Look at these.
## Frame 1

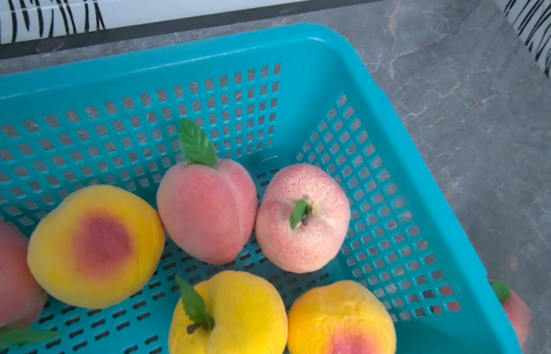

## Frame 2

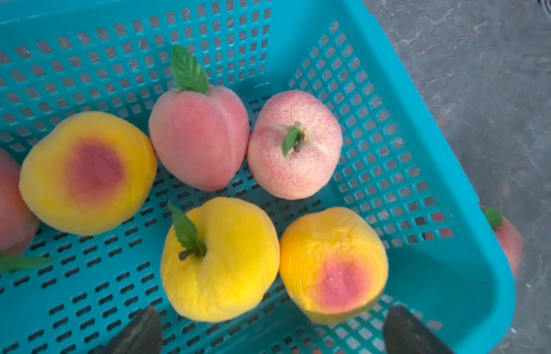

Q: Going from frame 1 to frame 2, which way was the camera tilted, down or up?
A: down
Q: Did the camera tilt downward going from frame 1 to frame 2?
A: yes
